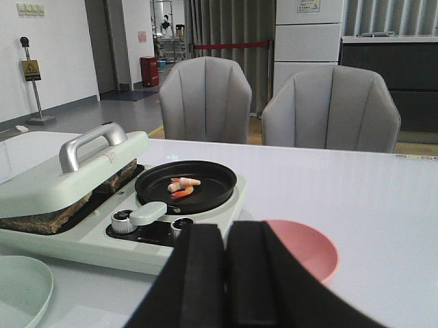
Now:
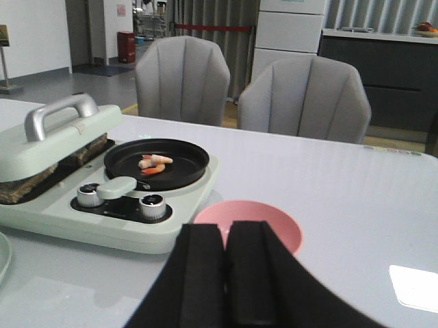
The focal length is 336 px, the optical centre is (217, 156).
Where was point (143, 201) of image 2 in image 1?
[174, 225]
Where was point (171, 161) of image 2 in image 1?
[199, 183]
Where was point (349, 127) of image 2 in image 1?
[378, 135]
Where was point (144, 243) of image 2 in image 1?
hidden
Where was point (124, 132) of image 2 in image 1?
[153, 156]
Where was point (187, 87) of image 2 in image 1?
[209, 106]
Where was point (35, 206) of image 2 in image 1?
[73, 235]
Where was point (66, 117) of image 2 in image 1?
[97, 146]
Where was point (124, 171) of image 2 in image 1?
[155, 196]
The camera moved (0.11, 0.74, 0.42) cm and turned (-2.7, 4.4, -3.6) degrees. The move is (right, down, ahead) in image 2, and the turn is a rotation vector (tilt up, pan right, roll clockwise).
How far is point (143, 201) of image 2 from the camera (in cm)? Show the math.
Match in image 1: (174, 225)
Lens distortion: small
With the camera's turn undone = (174, 225) rotated by (2.7, -4.4, 3.6) degrees = (144, 206)
Parallax in y = 206 - 201 = 5 px, too small to triangulate
Depth by eye ≈ 42.0 cm
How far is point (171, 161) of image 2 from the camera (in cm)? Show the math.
Match in image 1: (199, 183)
Lens distortion: small
With the camera's turn undone = (199, 183) rotated by (2.7, -4.4, 3.6) degrees = (172, 165)
Parallax in y = 165 - 161 = 4 px, too small to triangulate
Depth by eye ≈ 55.8 cm
